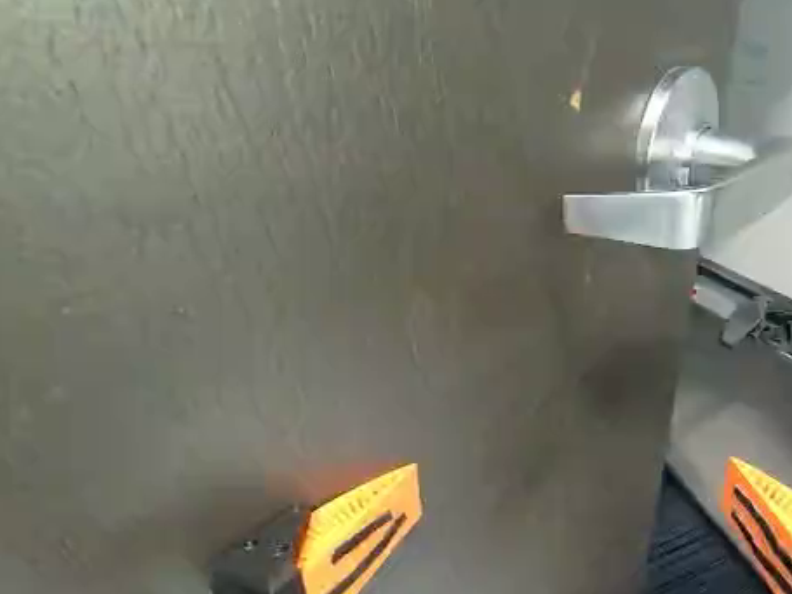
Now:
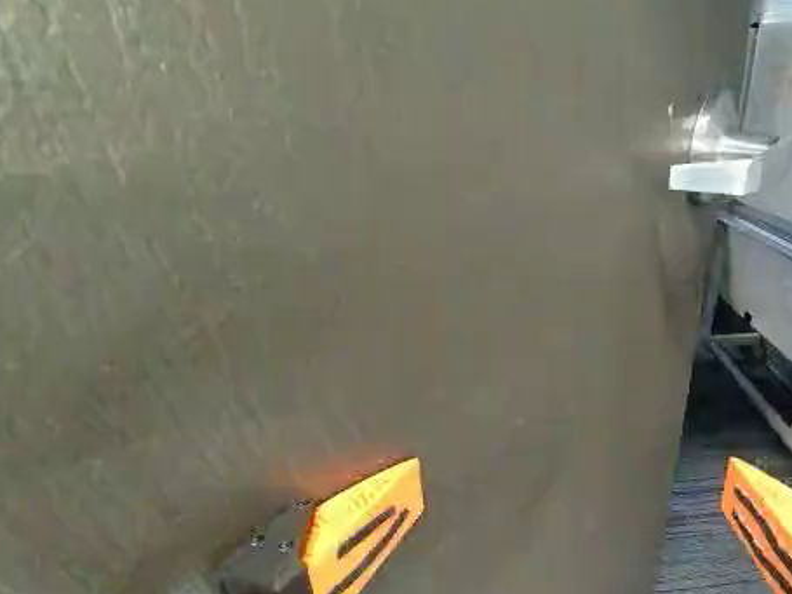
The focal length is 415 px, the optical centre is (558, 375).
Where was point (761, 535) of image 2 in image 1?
on the gripper
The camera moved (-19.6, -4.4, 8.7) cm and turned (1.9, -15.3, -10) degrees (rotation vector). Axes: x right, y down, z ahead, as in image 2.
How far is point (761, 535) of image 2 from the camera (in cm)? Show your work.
Same point in image 1: it moves with the camera, so can't triangulate
Depth: about 15.0 cm
